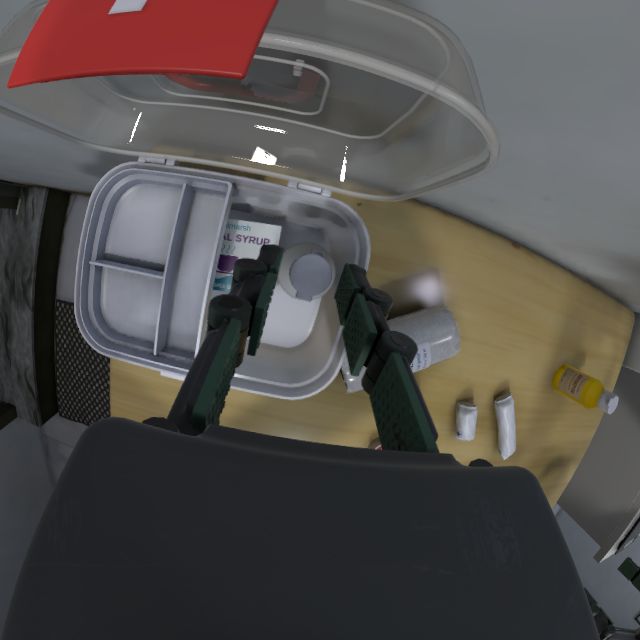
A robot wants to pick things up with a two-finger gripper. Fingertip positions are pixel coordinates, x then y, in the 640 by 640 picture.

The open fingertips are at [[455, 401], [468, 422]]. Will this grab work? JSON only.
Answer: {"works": false, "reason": "finger_hits_object"}

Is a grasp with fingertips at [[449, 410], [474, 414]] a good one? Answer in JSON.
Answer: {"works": true}

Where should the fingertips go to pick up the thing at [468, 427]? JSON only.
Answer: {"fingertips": [[439, 428], [480, 414]]}

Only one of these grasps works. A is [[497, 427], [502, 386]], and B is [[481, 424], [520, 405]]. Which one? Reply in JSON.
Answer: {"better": "B", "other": "finger_hits_object"}

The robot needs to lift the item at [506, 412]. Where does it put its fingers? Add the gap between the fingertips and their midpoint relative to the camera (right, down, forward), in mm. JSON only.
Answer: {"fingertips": [[482, 436], [519, 421]], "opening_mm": 65, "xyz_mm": [246, 148, 360]}

